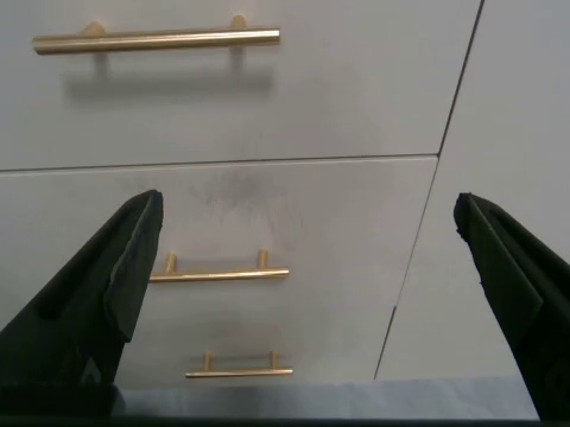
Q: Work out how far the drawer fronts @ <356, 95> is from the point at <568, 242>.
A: 0.339 meters.
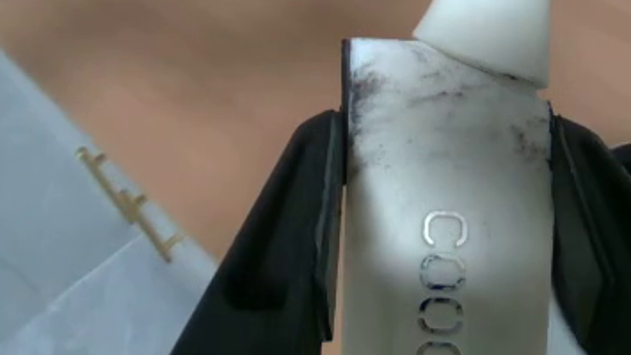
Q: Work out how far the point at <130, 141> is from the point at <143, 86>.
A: 0.079 meters.
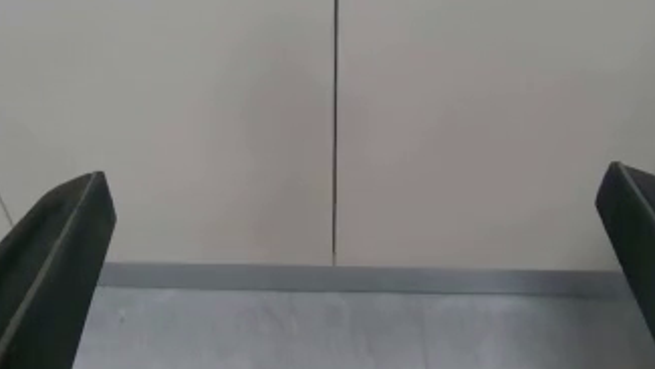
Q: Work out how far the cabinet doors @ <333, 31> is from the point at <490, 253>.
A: 0.385 meters.
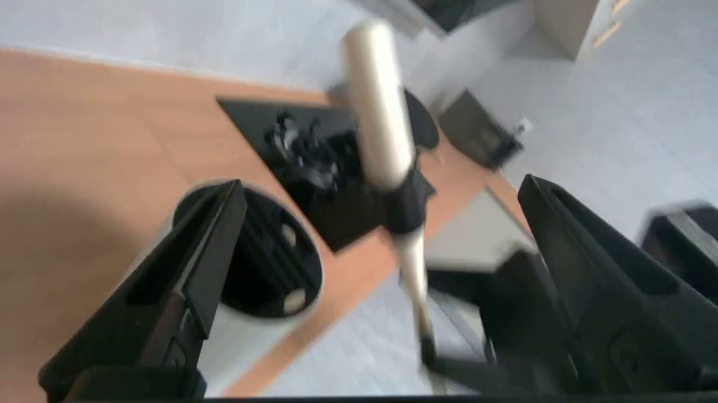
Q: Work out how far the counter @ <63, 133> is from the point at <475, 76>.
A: 1.715 meters.
